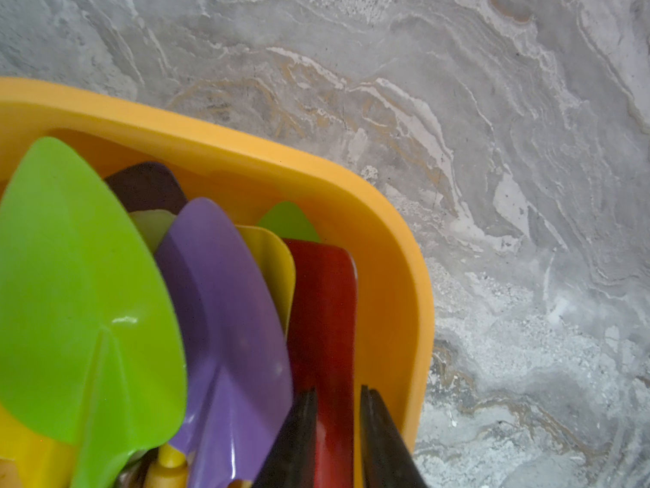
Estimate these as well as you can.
Prompt: Could you estimate how far point <162, 37> is from the camera? Use centimetres.
Response: 14.1 cm.

Prompt: Point <472, 41>: less than 6.4 cm from camera? Write 1 for yes and 0 for no.
Response: 0

Prompt: is point <639, 24> further away than 9.1 cm from cam
Write 1 for yes and 0 for no.
Response: 1

Prompt: Say the depth of point <596, 43>. Use centimetres.
Response: 16.7 cm.

